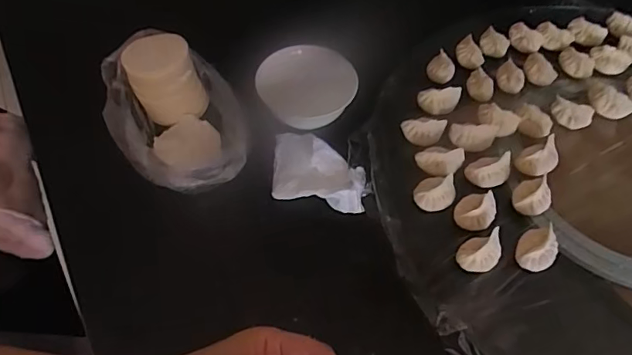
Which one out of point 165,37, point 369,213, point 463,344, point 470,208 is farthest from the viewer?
point 165,37

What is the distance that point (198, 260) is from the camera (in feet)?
1.923

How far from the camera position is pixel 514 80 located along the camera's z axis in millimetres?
632

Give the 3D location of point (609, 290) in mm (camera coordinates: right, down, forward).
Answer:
(285, 110, 480)

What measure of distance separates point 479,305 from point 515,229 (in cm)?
9.7

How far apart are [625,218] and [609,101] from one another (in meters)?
0.157

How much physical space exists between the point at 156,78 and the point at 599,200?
524mm

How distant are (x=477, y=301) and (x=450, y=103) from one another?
254 millimetres

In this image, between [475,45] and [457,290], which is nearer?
[457,290]

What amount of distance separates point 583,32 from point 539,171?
28.1 centimetres

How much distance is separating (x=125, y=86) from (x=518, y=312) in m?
0.510

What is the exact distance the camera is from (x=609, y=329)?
45.4 centimetres

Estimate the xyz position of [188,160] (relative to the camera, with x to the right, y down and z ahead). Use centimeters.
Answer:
(-14.9, -2.0, 57.7)

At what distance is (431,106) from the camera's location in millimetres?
610

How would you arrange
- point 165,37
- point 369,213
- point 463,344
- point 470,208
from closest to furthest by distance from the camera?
point 463,344
point 470,208
point 369,213
point 165,37

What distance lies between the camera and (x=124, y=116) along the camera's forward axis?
0.588m

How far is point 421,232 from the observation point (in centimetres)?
52.1

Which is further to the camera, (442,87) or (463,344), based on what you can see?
(442,87)

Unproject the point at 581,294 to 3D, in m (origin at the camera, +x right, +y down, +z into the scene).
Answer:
(0.254, 0.112, 0.474)

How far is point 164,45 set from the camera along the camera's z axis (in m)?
0.605

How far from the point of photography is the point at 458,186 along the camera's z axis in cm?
55.7

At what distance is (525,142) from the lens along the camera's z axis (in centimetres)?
57.6

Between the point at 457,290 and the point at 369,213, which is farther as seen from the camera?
the point at 369,213
